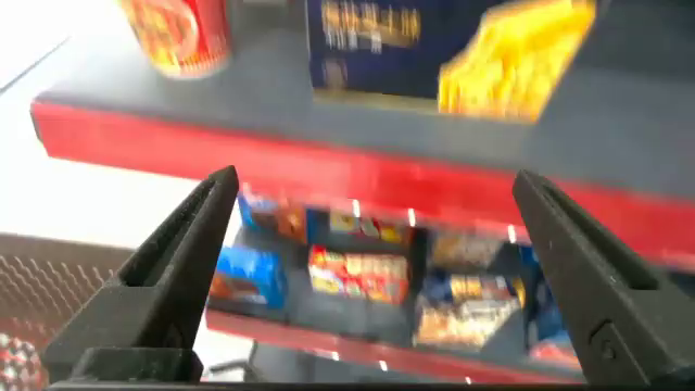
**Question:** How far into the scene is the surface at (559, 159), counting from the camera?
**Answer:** Roughly 226 millimeters.

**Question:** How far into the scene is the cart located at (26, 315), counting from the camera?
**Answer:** Roughly 279 millimeters.

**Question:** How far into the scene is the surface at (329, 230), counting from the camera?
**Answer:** Roughly 635 millimeters.

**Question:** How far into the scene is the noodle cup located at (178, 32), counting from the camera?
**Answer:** Roughly 240 millimeters.

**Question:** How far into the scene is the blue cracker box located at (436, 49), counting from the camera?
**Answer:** Roughly 218 millimeters.

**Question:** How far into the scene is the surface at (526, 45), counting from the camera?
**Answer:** Roughly 209 millimeters.

